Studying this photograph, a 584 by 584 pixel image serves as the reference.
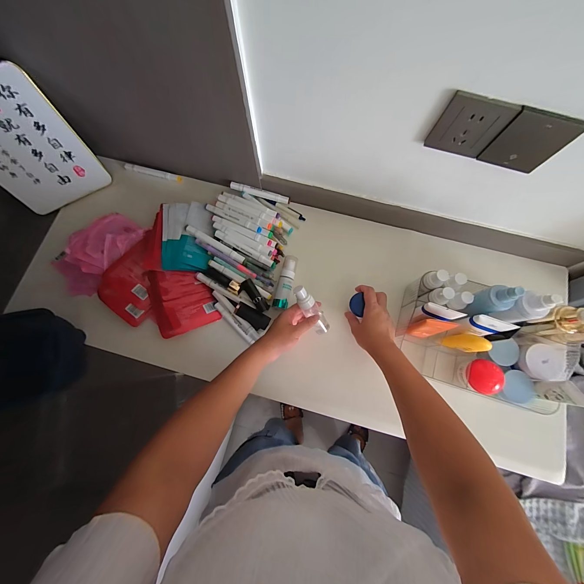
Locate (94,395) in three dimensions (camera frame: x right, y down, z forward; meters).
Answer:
(-0.425, 0.222, 0.565)

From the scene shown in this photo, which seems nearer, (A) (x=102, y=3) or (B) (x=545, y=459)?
(A) (x=102, y=3)

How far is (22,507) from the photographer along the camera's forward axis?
45.2 centimetres

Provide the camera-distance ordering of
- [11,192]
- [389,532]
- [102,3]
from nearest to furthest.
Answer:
[389,532] → [102,3] → [11,192]

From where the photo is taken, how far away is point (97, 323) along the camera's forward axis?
1.852 ft

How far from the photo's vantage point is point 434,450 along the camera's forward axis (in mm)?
318

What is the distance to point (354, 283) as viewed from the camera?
0.631m

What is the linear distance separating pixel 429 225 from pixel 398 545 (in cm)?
55.6

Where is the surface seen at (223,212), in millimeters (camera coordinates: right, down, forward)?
(-154, -178, 592)

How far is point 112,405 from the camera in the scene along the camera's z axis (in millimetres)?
594

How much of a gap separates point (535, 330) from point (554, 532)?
2.058 feet

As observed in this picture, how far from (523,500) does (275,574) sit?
89.0 cm

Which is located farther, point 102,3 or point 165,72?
point 165,72

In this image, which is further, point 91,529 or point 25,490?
point 25,490

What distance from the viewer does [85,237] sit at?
56.1 cm

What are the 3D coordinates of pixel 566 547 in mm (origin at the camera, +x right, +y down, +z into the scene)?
(714, 663, 684)

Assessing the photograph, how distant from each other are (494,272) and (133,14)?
0.795 m

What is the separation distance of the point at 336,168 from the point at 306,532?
670mm

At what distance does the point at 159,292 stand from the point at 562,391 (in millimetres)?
757

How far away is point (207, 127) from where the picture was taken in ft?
1.661

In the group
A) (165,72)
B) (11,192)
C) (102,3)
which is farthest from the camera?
(11,192)

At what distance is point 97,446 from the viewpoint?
0.563m

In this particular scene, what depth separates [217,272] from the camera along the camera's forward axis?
0.550 metres
